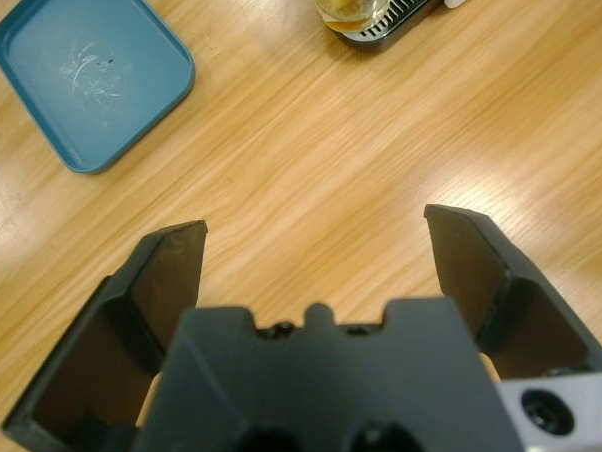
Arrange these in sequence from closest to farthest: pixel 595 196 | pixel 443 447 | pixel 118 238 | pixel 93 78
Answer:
1. pixel 443 447
2. pixel 595 196
3. pixel 118 238
4. pixel 93 78

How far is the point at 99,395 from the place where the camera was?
0.07 m

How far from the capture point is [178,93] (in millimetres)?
300

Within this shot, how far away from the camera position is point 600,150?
0.797 ft

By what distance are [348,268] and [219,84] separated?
0.723ft

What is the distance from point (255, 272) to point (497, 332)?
22.4cm

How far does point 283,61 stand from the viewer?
0.30 metres

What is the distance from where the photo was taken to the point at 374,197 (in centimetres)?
26.9

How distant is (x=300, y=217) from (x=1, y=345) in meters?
0.35

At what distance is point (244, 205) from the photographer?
0.29m

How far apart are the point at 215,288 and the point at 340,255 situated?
0.403ft

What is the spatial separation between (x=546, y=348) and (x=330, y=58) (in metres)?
0.30

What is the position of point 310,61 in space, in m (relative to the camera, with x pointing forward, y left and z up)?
(0.293, -0.009, 0.157)

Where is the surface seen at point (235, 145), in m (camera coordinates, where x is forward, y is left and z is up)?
(0.296, 0.063, 0.078)

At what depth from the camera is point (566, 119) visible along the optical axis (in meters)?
0.25

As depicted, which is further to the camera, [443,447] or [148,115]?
[148,115]

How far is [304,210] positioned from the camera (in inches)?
10.96

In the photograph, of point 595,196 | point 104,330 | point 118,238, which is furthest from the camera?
point 118,238

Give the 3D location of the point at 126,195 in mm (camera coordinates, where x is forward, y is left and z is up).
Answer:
(308, 175, 30)

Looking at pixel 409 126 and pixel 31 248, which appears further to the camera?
pixel 31 248

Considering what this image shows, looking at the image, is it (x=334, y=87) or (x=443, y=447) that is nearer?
(x=443, y=447)

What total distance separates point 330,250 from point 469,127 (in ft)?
0.54

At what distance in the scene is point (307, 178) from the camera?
11.08 inches
